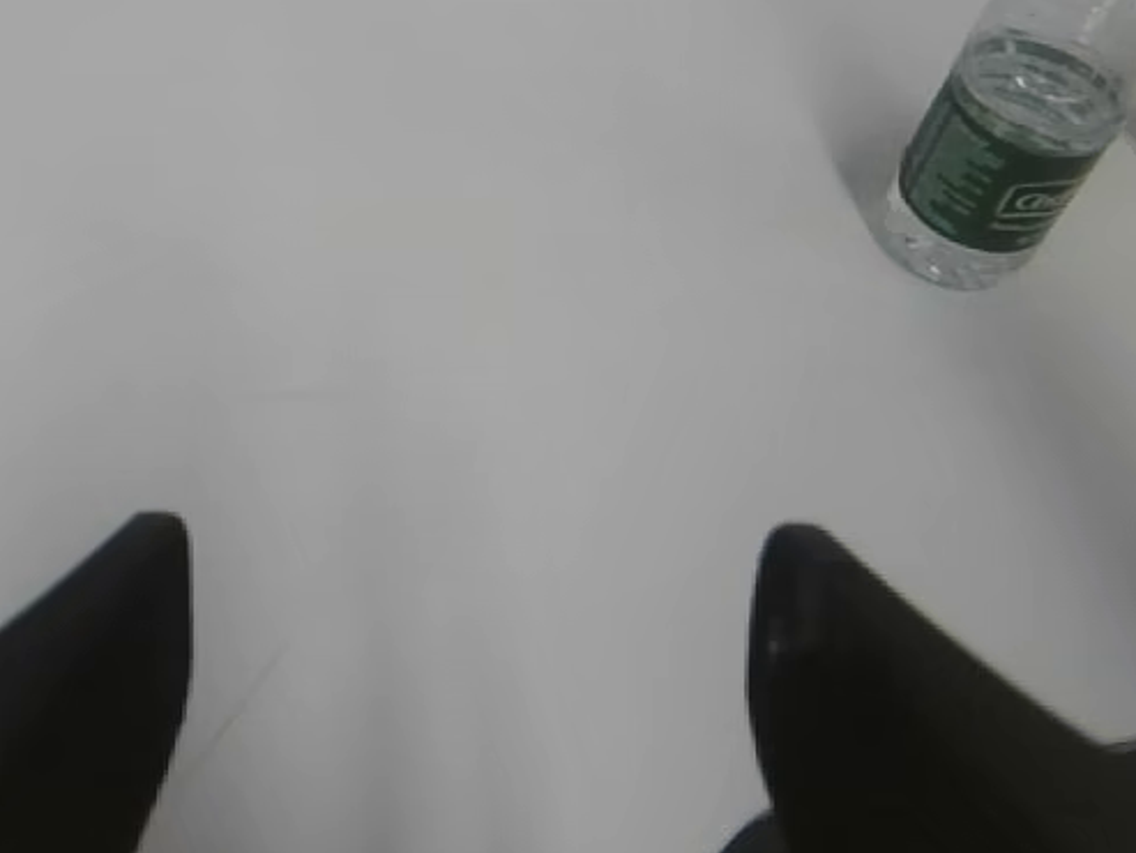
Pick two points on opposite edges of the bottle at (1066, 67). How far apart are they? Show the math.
True size ~ 5.2 cm
Endpoints: (984, 7), (1127, 112)
Apparent size = sqrt((1127 - 984)**2 + (112 - 7)**2) = 177 px
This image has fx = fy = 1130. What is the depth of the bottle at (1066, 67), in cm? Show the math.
Depth = focal length * true size / apparent size = 1130 * 5.2 / 177 = 33.2 cm
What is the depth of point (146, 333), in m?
0.382
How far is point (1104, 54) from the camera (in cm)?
33.1
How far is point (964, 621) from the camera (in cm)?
32.8
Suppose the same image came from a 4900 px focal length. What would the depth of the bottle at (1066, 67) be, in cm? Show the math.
Depth = focal length * true size / apparent size = 4900 * 5.2 / 177 = 144.0 cm
